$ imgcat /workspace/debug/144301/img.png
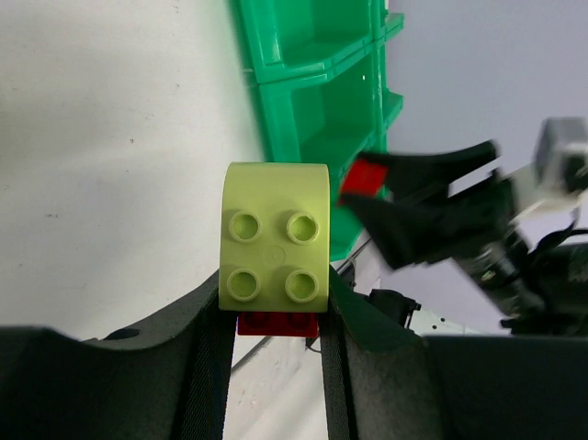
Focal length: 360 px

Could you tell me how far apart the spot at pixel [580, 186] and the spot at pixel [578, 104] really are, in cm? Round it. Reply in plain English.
About 51 centimeters apart.

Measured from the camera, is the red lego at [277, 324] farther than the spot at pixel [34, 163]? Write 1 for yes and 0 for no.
0

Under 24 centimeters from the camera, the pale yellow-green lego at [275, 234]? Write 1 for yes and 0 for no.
1

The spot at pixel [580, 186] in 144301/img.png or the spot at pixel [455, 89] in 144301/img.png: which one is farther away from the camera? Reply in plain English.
That would be the spot at pixel [455, 89] in 144301/img.png.

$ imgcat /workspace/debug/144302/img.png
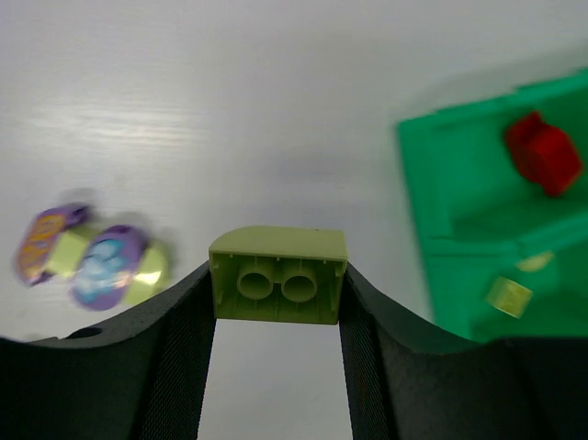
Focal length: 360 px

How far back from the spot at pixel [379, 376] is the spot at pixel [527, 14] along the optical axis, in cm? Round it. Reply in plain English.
Estimated 27 centimeters.

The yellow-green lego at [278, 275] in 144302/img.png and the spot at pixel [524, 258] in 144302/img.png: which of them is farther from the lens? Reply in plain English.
The more distant is the spot at pixel [524, 258] in 144302/img.png.

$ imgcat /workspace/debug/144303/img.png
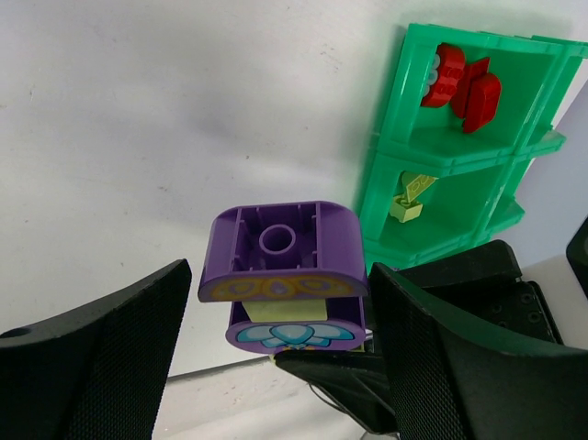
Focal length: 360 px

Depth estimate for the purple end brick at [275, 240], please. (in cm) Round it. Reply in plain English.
13 centimeters from the camera.

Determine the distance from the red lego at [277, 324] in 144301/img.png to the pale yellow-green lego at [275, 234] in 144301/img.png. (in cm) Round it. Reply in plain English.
Best guess: 3 centimeters.

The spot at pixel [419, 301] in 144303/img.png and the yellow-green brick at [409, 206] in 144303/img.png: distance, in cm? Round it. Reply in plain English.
Roughly 38 centimeters.

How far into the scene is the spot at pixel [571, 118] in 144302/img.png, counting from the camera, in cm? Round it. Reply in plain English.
Roughly 31 centimeters.

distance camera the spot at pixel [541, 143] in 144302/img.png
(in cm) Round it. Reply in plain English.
The depth is 30 centimeters.

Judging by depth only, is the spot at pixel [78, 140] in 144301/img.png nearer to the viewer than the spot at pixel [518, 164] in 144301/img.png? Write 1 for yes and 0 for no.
1

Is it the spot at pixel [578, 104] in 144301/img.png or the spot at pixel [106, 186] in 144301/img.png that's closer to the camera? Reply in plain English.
The spot at pixel [106, 186] in 144301/img.png.

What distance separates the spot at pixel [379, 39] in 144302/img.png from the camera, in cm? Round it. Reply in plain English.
Looks like 32 centimeters.

